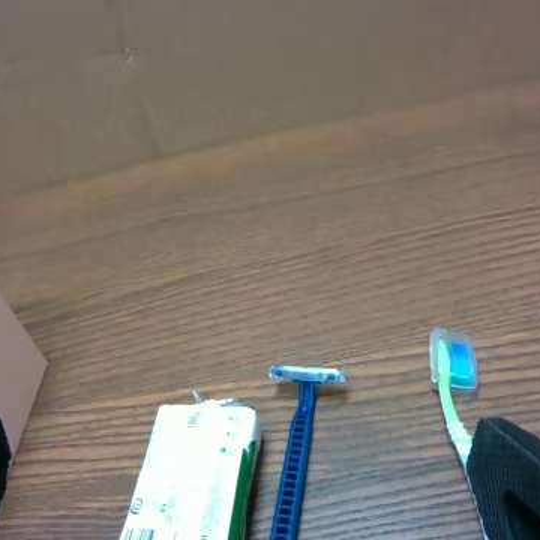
Would nudging the green toothbrush at (450,381) a little to the left in the camera's view make the gap between the green toothbrush at (450,381) and the gripper larger or smaller? Answer in JSON. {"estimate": "smaller"}
Which side of the blue razor at (299,435), right or left as the camera sees it, would you poke so that it slides farther from the green toothbrush at (450,381)? Answer in JSON. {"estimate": "right"}
